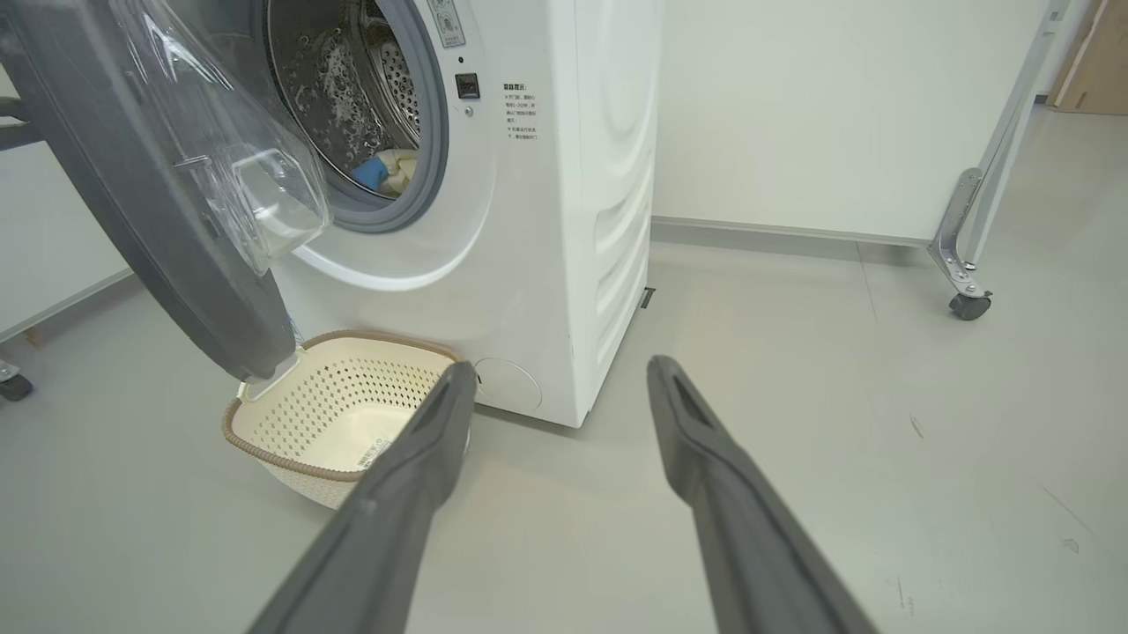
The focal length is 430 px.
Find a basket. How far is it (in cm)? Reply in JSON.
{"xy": [322, 421], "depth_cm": 68.3}
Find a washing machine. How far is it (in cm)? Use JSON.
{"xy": [436, 121], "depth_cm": 43.5}
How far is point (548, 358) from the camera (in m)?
0.56
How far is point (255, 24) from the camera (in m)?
0.49
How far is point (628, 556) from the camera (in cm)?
50.3
